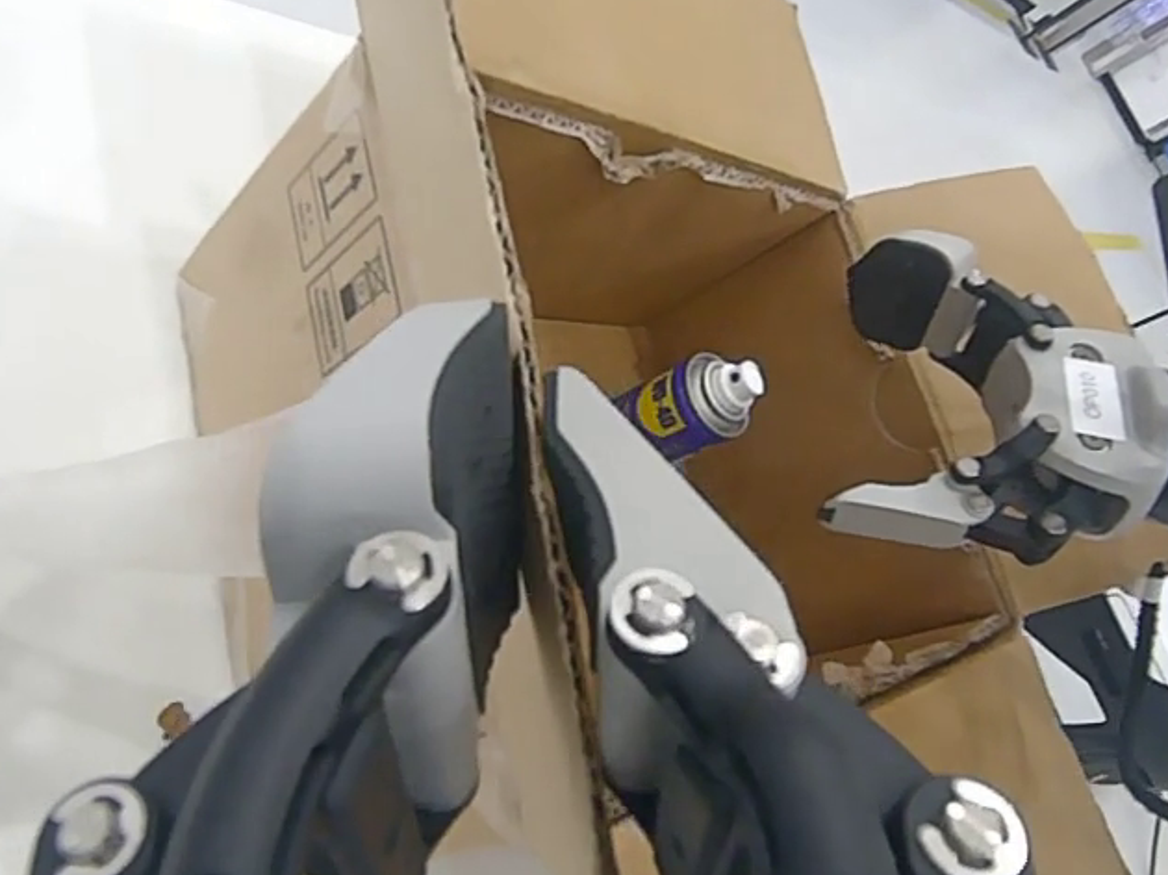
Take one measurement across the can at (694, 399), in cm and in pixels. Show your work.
True span ≈ 4.4 cm
Edge pixels: (676, 364), (719, 445)
Span in the image = √((719 - 676)² + (445 - 364)²) = 92 px
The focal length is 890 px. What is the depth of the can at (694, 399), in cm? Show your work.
Depth = focal length · true span / span in the image = 890 · 4.4 / 92 = 42.6 cm
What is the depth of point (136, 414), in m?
0.350
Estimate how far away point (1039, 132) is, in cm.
426.4
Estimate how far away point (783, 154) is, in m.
0.418
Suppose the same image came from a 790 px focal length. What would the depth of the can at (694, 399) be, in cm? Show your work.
Depth = focal length · true span / span in the image = 790 · 4.4 / 92 = 37.8 cm
